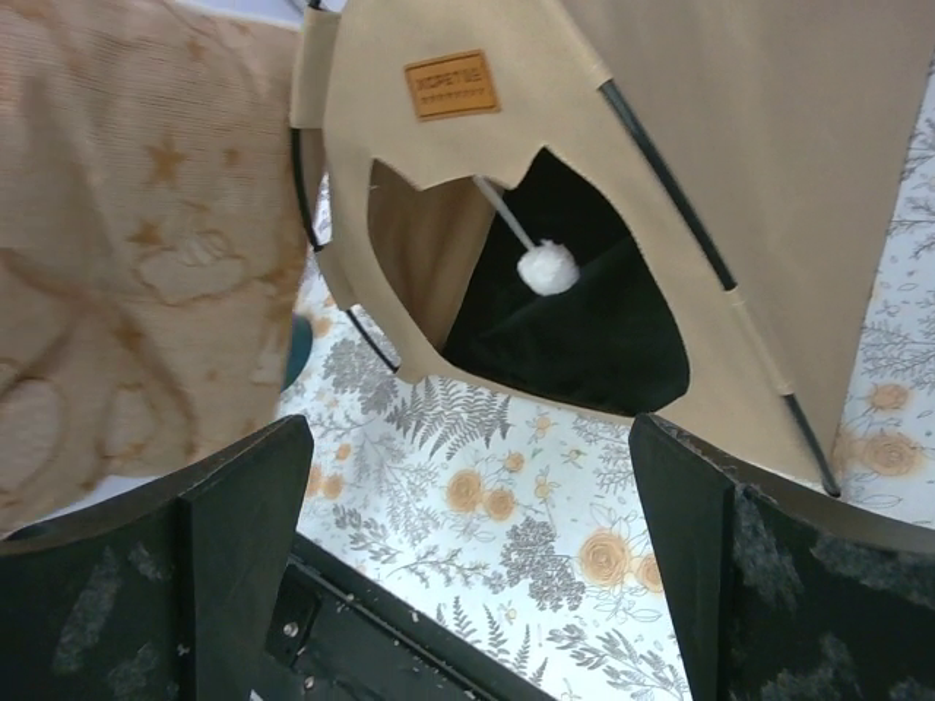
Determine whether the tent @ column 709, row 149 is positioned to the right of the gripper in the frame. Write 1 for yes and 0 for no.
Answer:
1
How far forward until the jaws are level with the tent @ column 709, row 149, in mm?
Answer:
188mm.
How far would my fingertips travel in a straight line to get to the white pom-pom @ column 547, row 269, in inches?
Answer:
11.2in.
